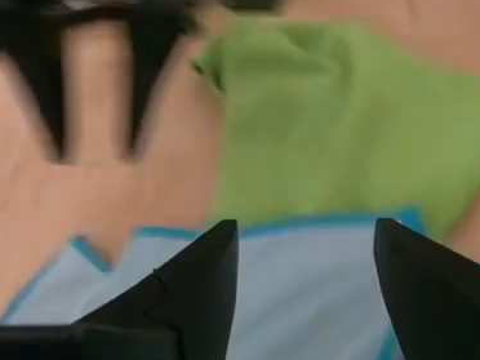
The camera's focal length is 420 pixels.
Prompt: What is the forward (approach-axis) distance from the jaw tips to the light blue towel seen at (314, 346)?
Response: 5.0 centimeters

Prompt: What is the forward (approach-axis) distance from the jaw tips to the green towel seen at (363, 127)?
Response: 12.2 centimeters

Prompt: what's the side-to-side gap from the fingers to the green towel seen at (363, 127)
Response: right by 3.9 centimeters

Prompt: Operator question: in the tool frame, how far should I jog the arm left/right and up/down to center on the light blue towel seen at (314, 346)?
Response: right by 0.9 centimeters, down by 8.2 centimeters

